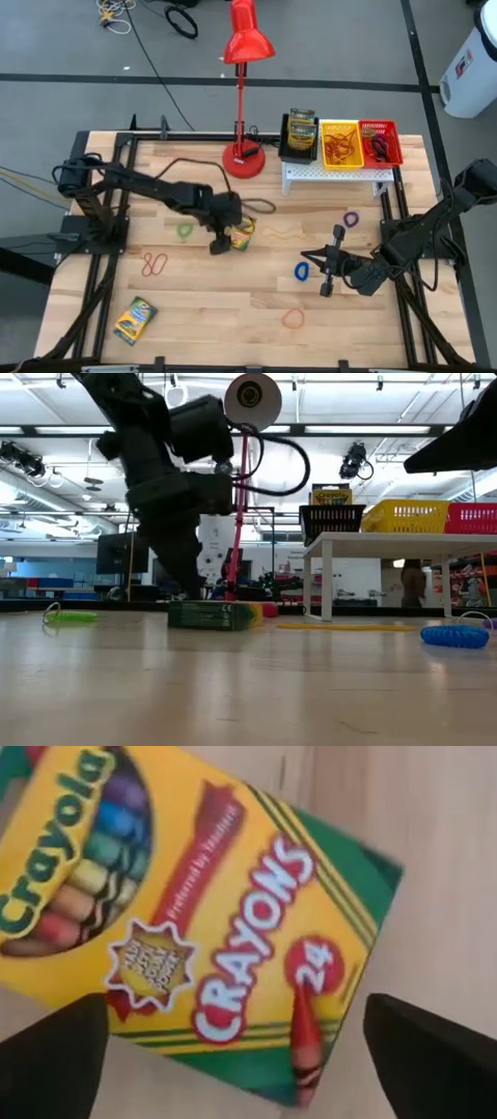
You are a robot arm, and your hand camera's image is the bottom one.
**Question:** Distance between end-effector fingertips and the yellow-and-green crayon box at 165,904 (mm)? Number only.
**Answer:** 32

